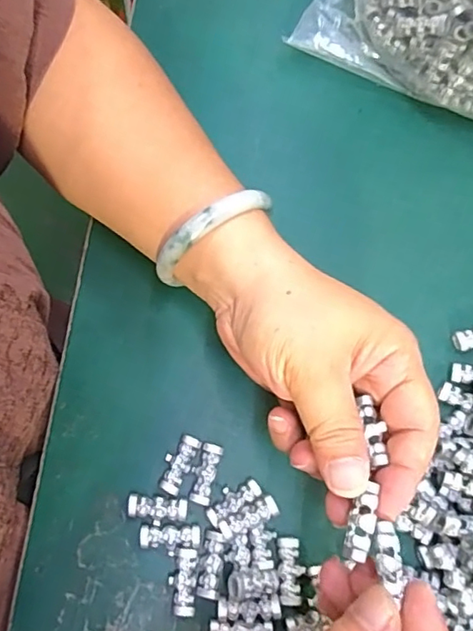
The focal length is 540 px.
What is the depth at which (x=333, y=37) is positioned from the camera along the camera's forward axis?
34.7 cm

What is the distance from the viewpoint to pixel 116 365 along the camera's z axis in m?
0.299

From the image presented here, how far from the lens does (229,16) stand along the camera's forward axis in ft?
1.172

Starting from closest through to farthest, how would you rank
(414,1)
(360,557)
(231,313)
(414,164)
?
(360,557), (231,313), (414,1), (414,164)

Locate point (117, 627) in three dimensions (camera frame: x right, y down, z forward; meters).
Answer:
(-0.059, 0.151, 0.266)

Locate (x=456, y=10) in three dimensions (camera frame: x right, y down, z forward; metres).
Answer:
(0.118, -0.166, 0.303)

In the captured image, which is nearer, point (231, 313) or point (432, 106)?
point (231, 313)

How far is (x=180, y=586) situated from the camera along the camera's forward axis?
267mm

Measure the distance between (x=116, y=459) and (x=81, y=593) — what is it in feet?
0.214

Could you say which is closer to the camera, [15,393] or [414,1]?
[15,393]

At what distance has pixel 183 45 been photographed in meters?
0.351

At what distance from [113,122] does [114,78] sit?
0.025 meters

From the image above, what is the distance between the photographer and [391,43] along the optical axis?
1.098 feet

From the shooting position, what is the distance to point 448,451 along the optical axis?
28.8 cm

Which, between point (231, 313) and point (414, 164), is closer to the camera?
point (231, 313)

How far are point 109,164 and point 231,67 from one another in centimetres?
13.4

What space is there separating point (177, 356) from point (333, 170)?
0.491ft

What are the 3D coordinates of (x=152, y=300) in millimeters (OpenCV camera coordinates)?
(-48, -9, 306)

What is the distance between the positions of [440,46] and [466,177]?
79 millimetres

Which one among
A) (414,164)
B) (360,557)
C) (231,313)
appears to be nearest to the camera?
(360,557)

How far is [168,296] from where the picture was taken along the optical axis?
0.307 meters

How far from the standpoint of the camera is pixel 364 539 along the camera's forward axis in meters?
0.216

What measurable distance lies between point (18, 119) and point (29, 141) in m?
0.024
